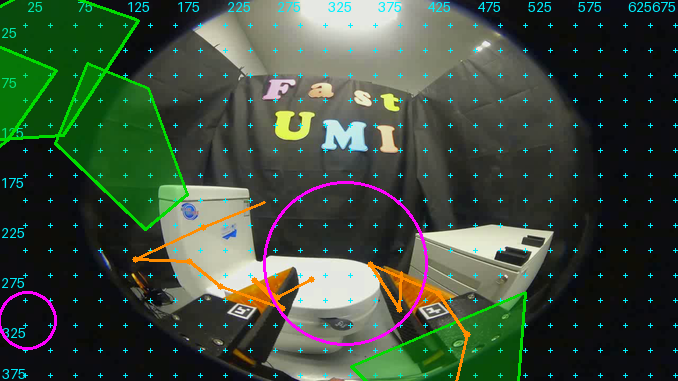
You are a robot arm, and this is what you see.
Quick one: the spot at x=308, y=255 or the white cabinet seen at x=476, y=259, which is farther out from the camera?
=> The spot at x=308, y=255.
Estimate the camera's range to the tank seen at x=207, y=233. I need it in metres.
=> 0.334 meters.
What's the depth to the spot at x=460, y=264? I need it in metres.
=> 0.288 meters.
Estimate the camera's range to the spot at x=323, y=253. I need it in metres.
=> 1.100 meters.
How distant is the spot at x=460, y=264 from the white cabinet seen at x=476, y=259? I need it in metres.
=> 0.052 meters.
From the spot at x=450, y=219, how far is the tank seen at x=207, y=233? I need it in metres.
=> 1.159 meters.
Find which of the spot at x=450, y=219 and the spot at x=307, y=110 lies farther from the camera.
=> The spot at x=307, y=110.
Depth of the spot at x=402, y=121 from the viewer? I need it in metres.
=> 1.292 meters.
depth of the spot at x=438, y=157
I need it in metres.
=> 1.028 meters.
